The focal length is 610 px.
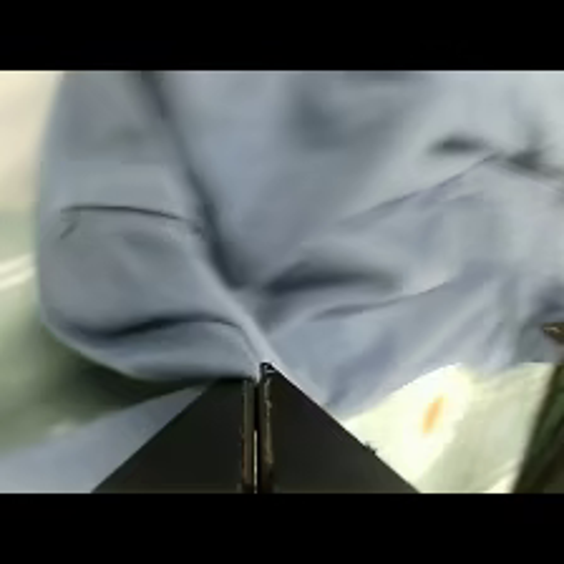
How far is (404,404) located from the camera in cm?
44.1

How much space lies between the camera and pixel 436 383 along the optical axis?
474mm

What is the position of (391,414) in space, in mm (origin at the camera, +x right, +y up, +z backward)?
(92, -88, -432)

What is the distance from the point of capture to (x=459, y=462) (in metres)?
0.565

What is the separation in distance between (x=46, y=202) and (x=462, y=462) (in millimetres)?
494

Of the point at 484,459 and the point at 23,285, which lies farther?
the point at 484,459

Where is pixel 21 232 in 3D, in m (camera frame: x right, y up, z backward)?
(-0.076, 0.019, -0.191)

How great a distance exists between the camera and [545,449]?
29.97 inches

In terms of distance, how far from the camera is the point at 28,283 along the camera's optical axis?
0.198 metres

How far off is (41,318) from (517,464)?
65.3 cm

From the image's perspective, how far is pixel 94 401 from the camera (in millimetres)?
229

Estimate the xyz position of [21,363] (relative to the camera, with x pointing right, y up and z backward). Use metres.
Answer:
(-0.082, -0.024, -0.205)

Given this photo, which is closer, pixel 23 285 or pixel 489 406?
pixel 23 285

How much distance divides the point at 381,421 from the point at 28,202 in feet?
1.002

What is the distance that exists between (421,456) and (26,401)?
1.211 feet

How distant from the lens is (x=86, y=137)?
19.5 centimetres

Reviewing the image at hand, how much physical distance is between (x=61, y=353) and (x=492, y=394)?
470 millimetres

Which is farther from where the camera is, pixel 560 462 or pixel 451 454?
pixel 560 462

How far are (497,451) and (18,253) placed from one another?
0.582 metres

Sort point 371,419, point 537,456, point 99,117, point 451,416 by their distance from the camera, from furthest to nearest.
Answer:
point 537,456
point 451,416
point 371,419
point 99,117

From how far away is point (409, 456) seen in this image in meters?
0.476

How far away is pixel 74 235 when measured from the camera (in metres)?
0.197

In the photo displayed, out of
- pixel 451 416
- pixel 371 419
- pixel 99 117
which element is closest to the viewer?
pixel 99 117
